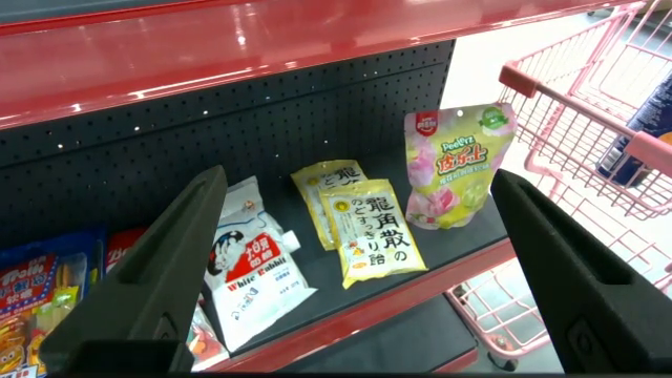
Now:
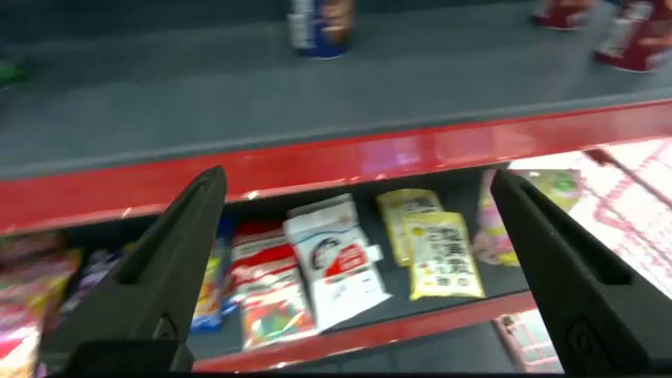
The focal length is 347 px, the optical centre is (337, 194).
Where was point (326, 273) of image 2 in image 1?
[229, 276]
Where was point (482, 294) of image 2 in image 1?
[424, 266]
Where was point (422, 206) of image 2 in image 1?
[343, 177]
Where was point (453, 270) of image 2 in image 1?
[387, 244]
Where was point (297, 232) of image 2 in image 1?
hidden
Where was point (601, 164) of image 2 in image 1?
[529, 95]
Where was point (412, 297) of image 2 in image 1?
[344, 285]
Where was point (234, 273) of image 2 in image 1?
hidden
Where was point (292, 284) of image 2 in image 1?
hidden
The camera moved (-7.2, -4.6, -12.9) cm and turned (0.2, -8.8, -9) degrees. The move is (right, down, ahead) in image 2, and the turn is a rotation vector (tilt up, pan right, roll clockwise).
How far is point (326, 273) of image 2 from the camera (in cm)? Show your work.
Same point in image 1: (229, 276)
Lens distortion: small
With the camera's turn undone = (229, 276) rotated by (-0.2, 8.8, 9) degrees = (274, 261)
Disparity in x = 274 - 326 = -52 px
Pixels from centre = 274 - 337 = -63 px
Depth = (focal length * move right - pixels from centre * move ahead) / disparity = (347 * (-7.2) - (-63) * (-12.9)) / (-52) = (-2498.4 - 812.7) / (-52) = -3311.1 / (-52) = 63.7 cm
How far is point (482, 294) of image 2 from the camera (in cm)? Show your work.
Same point in image 1: (424, 266)
Lens distortion: small
With the camera's turn undone = (424, 266) rotated by (-0.2, 8.8, 9) degrees = (470, 289)
Disparity in x = 470 - 482 = -12 px
Pixels from centre = 470 - 337 = 133 px
Depth = (focal length * move right - pixels from centre * move ahead) / disparity = (347 * (-7.2) - 133 * (-12.9)) / (-12) = (-2498.4 - (-1715.7)) / (-12) = -782.7 / (-12) = 65.2 cm
